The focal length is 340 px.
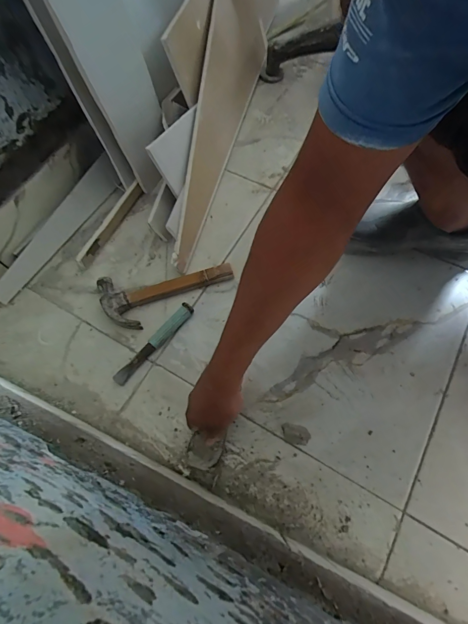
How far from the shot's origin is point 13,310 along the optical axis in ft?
1.935

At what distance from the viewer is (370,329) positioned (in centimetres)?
54.3

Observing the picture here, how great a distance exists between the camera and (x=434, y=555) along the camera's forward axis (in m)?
0.427

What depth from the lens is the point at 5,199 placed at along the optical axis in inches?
22.55

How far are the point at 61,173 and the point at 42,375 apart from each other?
36.7 cm

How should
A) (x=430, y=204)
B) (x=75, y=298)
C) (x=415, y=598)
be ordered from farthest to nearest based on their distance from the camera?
(x=75, y=298) > (x=430, y=204) > (x=415, y=598)

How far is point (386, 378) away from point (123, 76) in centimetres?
97.3

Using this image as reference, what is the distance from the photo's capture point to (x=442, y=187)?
453 millimetres

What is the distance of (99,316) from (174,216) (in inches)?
8.24

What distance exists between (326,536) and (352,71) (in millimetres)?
497

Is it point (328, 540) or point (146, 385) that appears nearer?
point (328, 540)

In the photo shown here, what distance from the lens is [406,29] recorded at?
0.617 ft

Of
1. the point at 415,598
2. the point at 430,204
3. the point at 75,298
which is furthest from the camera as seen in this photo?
the point at 75,298

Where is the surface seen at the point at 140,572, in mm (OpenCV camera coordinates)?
(-44, 122, 158)

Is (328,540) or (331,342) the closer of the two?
(328,540)

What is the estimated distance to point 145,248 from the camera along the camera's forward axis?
62.4 cm

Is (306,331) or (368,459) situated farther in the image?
(306,331)

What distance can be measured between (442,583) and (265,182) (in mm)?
674

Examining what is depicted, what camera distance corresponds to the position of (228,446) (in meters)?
0.479

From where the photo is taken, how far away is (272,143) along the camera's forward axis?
72.3 centimetres

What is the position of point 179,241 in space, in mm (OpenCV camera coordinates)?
(-93, -121, 580)

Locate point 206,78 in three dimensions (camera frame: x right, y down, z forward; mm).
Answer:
(-48, -406, 589)

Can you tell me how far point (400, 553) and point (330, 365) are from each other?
249 millimetres
